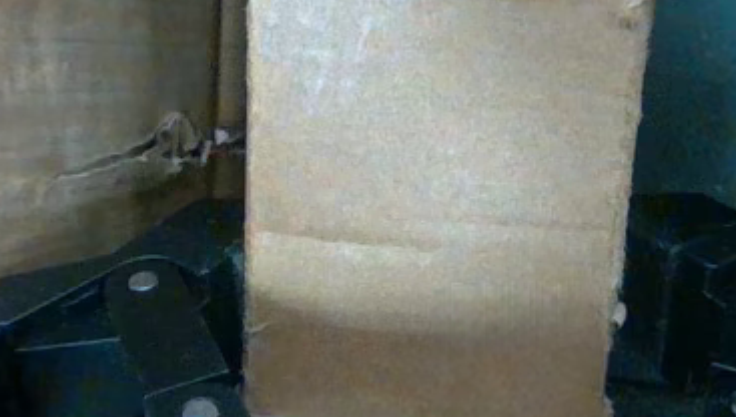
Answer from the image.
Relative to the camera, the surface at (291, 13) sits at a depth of 120 millimetres.
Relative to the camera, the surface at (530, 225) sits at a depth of 125 millimetres.
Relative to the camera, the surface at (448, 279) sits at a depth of 128 millimetres.
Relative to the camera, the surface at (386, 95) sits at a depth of 122 millimetres.
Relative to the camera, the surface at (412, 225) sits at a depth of 127 millimetres.
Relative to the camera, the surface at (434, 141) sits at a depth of 123 millimetres.
